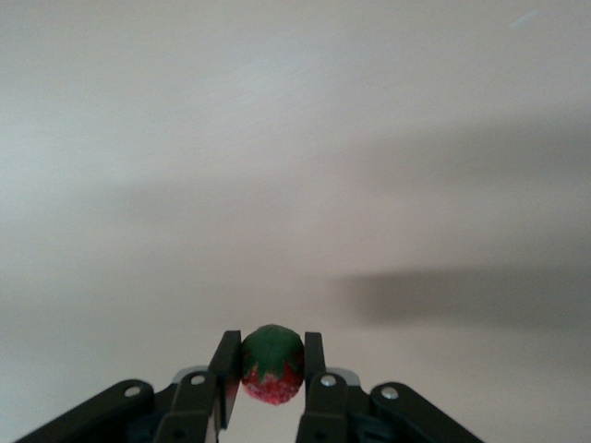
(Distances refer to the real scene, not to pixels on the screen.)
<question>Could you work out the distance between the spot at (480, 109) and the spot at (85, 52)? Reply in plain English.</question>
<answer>Around 25.0 cm.</answer>
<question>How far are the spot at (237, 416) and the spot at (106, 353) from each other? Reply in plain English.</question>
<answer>13.3 cm</answer>
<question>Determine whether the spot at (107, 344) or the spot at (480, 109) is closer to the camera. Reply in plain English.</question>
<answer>The spot at (480, 109) is nearer.</answer>
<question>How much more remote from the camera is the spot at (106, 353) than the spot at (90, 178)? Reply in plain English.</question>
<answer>The spot at (106, 353) sits 5.2 cm further back.</answer>
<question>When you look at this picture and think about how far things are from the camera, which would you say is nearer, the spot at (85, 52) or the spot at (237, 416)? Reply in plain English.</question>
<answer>The spot at (85, 52) is nearer.</answer>
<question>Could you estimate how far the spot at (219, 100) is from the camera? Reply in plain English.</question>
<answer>Somewhere near 22.0 cm.</answer>
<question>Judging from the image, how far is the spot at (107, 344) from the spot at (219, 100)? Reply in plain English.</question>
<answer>The distance is about 24.1 cm.</answer>
